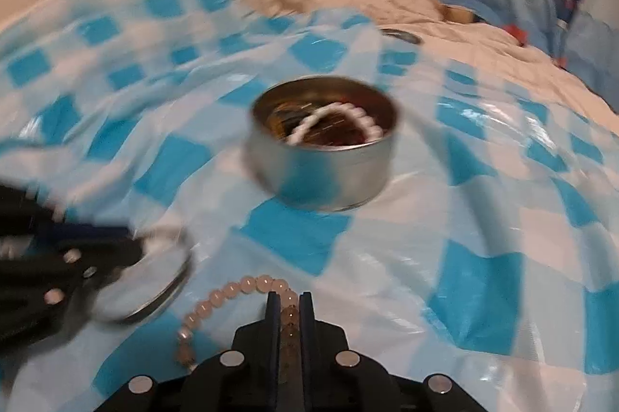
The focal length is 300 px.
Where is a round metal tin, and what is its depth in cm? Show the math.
Location: (322, 178)
Edge pixels: (249, 133), (393, 153)
Span in the image = sqrt((393 - 249)**2 + (153 - 133)**2) = 145 px
True span ~ 8.6 cm
Depth = focal length * true span / span in the image = 300 * 8.6 / 145 = 17.8 cm
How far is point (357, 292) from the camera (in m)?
0.134
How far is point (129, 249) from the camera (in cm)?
14.1
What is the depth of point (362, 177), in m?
0.166
